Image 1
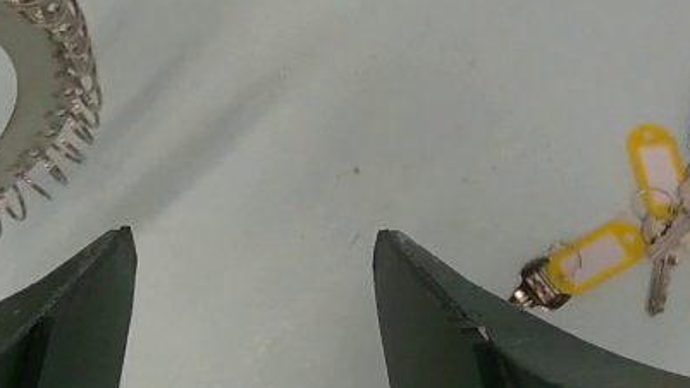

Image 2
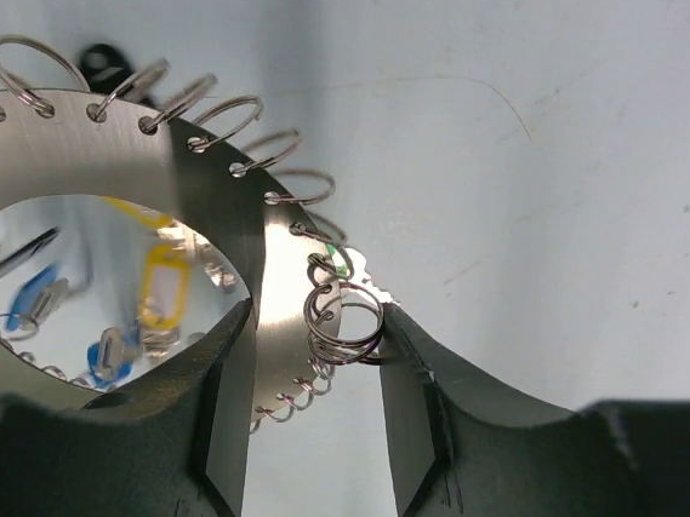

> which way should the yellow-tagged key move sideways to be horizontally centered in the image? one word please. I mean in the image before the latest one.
Left
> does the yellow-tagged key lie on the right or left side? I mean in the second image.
Left
